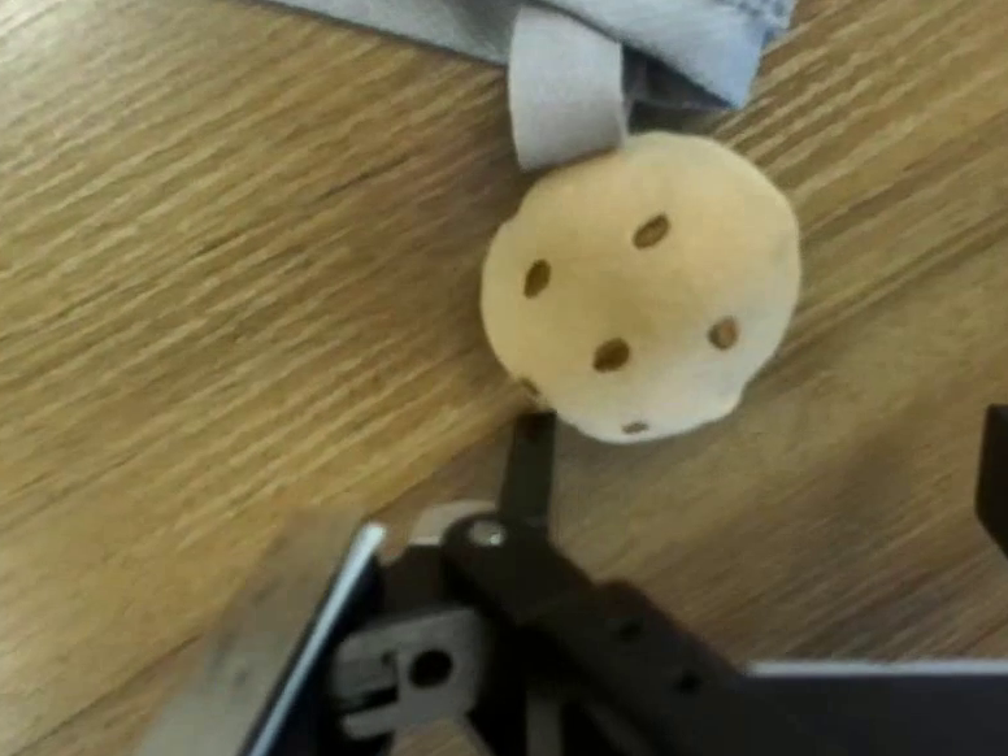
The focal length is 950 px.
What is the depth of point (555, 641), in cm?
9.3
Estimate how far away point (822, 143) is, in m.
0.18
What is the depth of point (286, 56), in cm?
16.1
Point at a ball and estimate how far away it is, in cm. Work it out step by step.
Location: (643, 290)
Edge pixels: (547, 407), (742, 156)
Size in pixels = sqrt((742 - 547)**2 + (407 - 156)**2) = 318 px
Real size ~ 5.1 cm
Distance = focal length * real size / size in pixels = 950 * 5.1 / 318 = 15.2 cm
